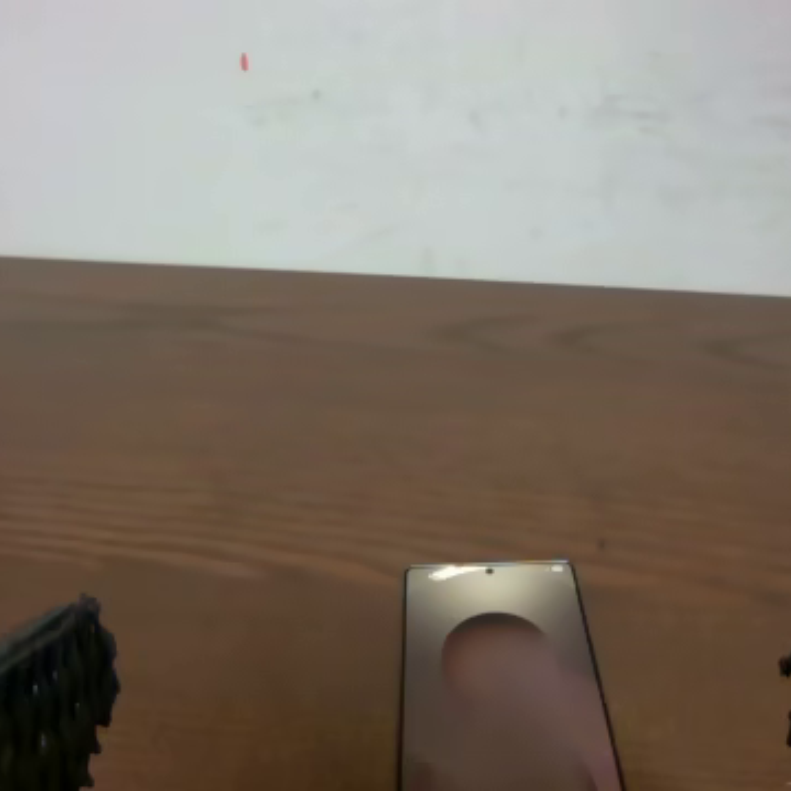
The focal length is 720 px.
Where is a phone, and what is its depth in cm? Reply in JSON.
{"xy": [504, 721], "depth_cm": 27.0}
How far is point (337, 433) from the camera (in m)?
0.426
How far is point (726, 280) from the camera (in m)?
0.617
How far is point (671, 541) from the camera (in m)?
0.356
